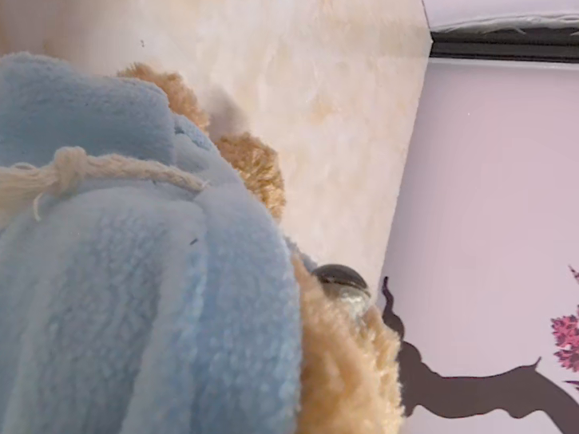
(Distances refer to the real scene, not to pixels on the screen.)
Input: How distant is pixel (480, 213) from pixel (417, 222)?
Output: 0.094m
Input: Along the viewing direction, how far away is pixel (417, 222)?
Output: 0.846m
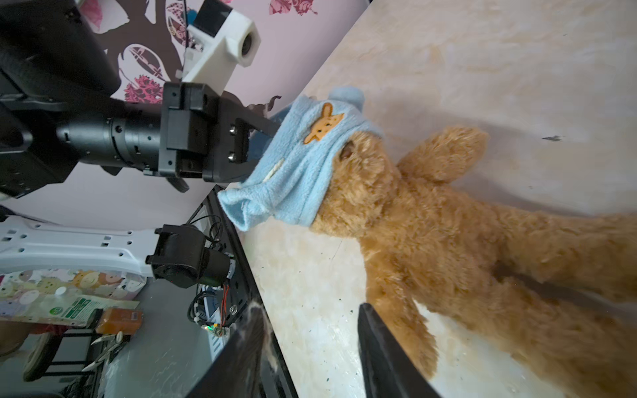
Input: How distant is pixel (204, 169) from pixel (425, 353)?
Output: 0.199m
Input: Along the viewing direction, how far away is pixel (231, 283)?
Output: 0.438m
